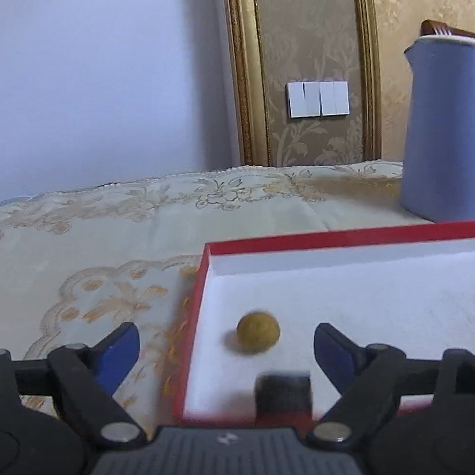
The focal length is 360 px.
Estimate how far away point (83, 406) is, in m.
0.067
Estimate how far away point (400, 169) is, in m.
0.572
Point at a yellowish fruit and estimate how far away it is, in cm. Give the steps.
Location: (258, 331)
Edge pixels: (234, 332), (280, 332)
Span in the image = 280 − 234 = 46 px
True span ≈ 3.0 cm
Distance from the camera = focal length × true span / span in the image = 360 × 3.0 / 46 = 23.5 cm
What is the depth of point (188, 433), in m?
0.060
